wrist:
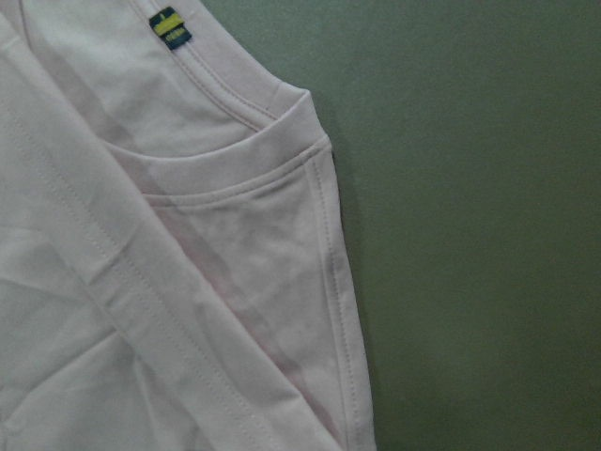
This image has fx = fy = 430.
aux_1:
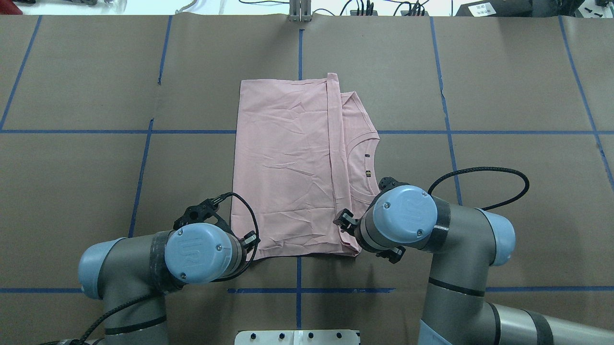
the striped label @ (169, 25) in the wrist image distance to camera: 18.3 cm.
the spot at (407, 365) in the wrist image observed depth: 17.5 cm.
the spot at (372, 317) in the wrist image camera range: 17.6 cm.
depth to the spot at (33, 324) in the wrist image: 18.5 cm.
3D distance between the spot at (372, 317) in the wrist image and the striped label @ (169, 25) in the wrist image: 14.8 cm.
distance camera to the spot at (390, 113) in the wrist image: 17.7 cm.
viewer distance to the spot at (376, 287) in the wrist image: 17.7 cm.
